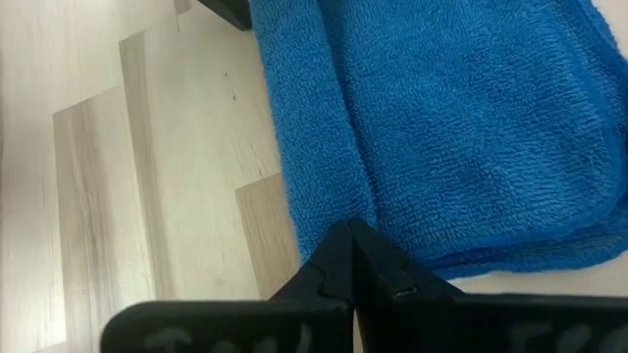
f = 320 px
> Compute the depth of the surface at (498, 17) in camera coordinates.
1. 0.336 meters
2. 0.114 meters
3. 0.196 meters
2
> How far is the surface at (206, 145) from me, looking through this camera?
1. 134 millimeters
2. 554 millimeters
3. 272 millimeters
1
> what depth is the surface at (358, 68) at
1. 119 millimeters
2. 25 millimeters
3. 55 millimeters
1
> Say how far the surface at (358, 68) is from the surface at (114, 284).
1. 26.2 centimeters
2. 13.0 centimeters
2
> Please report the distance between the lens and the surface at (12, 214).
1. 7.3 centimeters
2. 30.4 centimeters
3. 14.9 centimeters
3
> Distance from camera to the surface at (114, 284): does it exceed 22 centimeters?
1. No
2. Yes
1
